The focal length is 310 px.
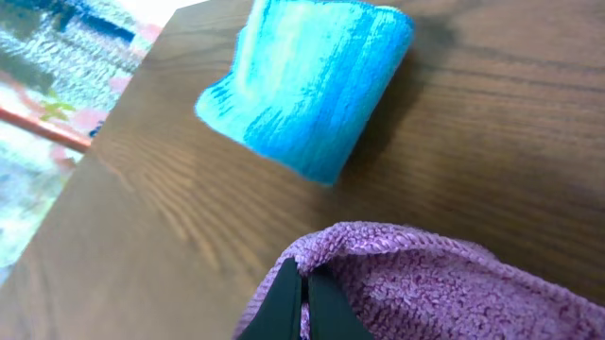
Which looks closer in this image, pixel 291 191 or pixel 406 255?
pixel 406 255

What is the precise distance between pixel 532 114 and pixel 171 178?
0.350 metres

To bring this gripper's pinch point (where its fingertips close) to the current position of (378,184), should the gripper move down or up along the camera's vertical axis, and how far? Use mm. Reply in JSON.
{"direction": "up", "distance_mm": 24}

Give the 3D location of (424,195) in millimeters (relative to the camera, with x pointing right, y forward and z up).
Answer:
(77, 187, -17)

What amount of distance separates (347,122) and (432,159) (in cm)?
5.9

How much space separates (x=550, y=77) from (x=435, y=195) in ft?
0.302

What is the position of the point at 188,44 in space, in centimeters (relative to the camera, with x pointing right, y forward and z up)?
(-18.9, 52.0, 21.1)

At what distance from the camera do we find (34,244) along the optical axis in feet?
1.854

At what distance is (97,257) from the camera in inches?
15.61

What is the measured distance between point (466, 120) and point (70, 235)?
1.860 feet

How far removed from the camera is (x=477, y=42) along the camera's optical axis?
209 mm

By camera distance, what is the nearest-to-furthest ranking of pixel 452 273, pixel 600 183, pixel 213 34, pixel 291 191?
1. pixel 452 273
2. pixel 600 183
3. pixel 291 191
4. pixel 213 34

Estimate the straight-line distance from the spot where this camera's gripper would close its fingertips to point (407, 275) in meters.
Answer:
0.040

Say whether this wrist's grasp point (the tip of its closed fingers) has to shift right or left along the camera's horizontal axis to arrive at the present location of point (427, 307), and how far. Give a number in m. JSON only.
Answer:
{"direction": "right", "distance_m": 0.045}

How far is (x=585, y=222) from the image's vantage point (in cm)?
14.0

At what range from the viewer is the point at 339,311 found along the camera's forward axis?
6.1 cm

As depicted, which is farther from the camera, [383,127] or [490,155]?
[383,127]

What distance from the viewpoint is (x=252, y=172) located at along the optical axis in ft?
0.946

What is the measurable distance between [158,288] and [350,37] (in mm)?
284

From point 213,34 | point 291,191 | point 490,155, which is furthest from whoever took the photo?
point 213,34

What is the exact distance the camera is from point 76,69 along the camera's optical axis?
2.463 ft

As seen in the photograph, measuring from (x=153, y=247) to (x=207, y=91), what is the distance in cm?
18.1

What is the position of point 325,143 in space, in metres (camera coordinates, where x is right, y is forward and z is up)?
(0.017, 0.197, 0.016)

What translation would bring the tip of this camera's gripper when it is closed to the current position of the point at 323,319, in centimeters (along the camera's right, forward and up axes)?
(0.5, -3.7, 0.6)

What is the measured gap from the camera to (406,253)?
10.6 cm

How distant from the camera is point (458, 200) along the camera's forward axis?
0.574ft

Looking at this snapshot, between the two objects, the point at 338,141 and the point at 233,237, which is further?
the point at 233,237
